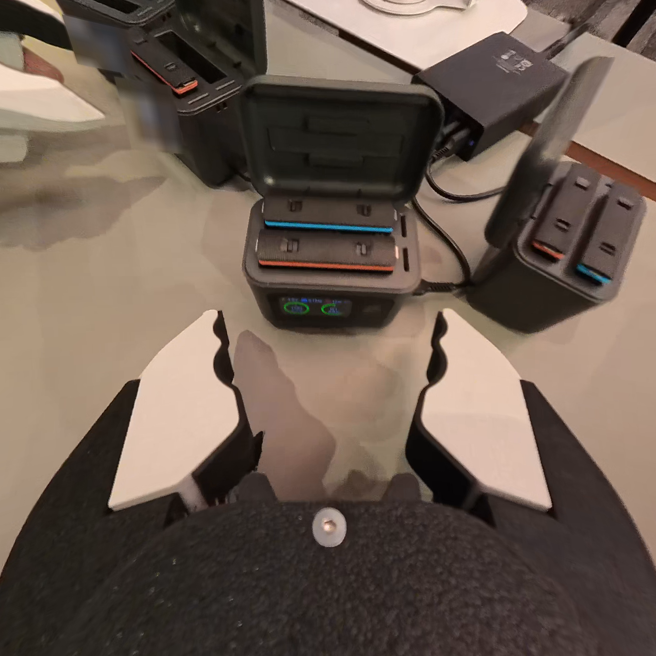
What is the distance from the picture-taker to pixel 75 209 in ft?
0.603

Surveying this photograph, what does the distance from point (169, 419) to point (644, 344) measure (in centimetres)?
24.4

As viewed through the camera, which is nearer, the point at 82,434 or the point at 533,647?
the point at 533,647

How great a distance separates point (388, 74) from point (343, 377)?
263 mm

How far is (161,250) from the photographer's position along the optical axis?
177mm

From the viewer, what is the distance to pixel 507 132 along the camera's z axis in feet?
0.704

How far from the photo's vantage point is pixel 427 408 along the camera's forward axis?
7.6 cm

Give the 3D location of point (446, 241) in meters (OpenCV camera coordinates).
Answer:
(0.078, -0.057, 0.187)

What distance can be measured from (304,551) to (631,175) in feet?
1.062

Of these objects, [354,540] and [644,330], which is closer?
[354,540]

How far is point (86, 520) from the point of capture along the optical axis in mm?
54

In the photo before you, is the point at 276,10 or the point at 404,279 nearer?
the point at 404,279

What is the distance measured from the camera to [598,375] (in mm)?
160

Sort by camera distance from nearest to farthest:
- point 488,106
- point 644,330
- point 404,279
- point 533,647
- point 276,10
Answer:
1. point 533,647
2. point 404,279
3. point 644,330
4. point 488,106
5. point 276,10

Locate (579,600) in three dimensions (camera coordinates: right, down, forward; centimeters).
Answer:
(3.9, 4.2, 4.5)

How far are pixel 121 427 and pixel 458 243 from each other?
0.640 ft

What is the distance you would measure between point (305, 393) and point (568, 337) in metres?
0.156

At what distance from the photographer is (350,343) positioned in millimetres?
161

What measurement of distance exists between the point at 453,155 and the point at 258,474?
24.8cm

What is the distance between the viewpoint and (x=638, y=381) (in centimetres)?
15.9

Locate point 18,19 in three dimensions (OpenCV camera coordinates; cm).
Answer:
(-15.6, -15.6, 14.5)

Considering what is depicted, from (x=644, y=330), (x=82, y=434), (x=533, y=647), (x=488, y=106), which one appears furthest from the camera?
(x=488, y=106)

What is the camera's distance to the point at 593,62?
11.0cm
